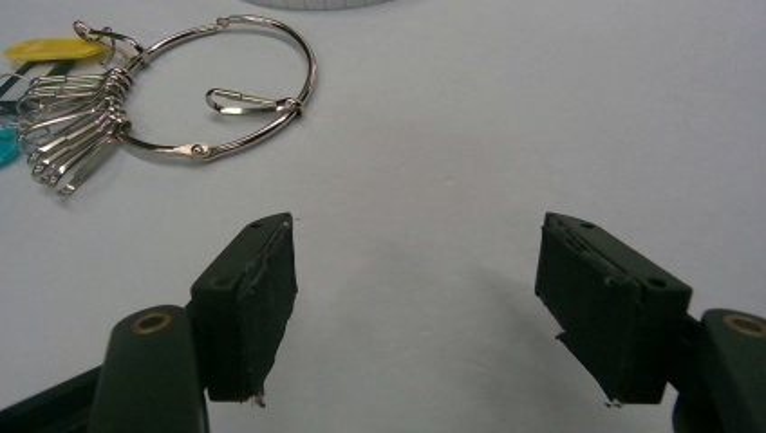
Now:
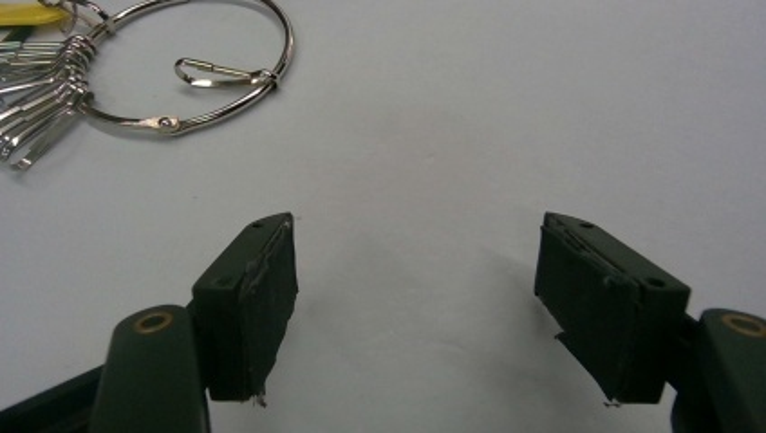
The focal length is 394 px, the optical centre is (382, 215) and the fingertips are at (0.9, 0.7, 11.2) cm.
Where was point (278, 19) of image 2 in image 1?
[301, 48]
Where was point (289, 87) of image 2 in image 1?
[313, 114]
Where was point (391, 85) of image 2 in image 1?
[409, 109]
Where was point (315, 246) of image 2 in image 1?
[325, 260]
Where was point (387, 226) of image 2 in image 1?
[402, 242]
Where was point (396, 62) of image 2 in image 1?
[414, 86]
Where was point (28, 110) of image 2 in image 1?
[72, 139]
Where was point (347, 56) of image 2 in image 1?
[367, 83]
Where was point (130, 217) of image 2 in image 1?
[165, 239]
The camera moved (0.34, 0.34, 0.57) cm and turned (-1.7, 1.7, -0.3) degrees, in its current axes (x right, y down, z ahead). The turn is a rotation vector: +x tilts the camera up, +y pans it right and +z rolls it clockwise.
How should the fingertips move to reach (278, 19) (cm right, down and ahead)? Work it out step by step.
Match in image 1: (301, 48)
Lens distortion: small
Without the rotation = (301, 48) rotated by (1.7, -1.7, 0.3) degrees = (289, 32)
Parallax in y = 32 − 19 = 13 px
Pixels from centre = 32 − 215 = -183 px
Depth = (focal length × move down − pixels from centre × move ahead) / parallax = (394 × 0.34 − (-183) × 0.57) / 13 = (133.96 − (-104.31)) / 13 = 238.27 / 13 = 18.3 cm
Right of the camera = (x − centre x) × depth / focal length = (278 − 382) × 18.3 / 394 = -4.8 cm
Down from the camera = (y − centre y) × depth / focal length = (19 − 215) × 18.3 / 394 = -9.1 cm
Offset = (right, down, depth) − fingertips = (-4.8, -9.1, 18.3) − (0.9, 0.7, 11.2) = (-5.7, -9.8, 7.1) cm
Between the fingers? no
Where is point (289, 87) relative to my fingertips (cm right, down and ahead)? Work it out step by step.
Match in image 1: (313, 114)
Lens distortion: small
Without the rotation = (313, 114) rotated by (1.7, -1.7, 0.3) degrees = (301, 100)
Parallax in y = 100 − 87 = 13 px
Pixels from centre = 100 − 215 = -115 px
Depth = (focal length × move down − pixels from centre × move ahead) / parallax = (394 × 0.34 − (-115) × 0.57) / 13 = (133.96 − (-65.55)) / 13 = 199.51 / 13 = 15.3 cm
Right of the camera = (x − centre x) × depth / focal length = (289 − 382) × 15.3 / 394 = -3.6 cm
Down from the camera = (y − centre y) × depth / focal length = (87 − 215) × 15.3 / 394 = -5.0 cm
Offset = (right, down, depth) − fingertips = (-3.6, -5.0, 15.3) − (0.9, 0.7, 11.2) = (-4.5, -5.7, 4.1) cm
Between the fingers? no
